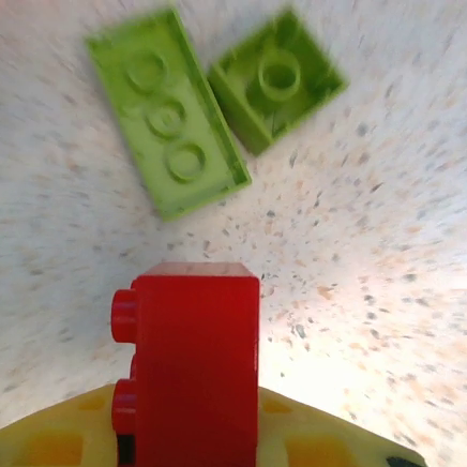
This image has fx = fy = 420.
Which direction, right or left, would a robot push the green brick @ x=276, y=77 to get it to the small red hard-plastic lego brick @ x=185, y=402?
left
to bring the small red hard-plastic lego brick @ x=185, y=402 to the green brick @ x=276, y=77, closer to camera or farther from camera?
farther
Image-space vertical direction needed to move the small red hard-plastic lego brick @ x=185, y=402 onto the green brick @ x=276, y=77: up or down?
up
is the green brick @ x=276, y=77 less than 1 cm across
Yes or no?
no
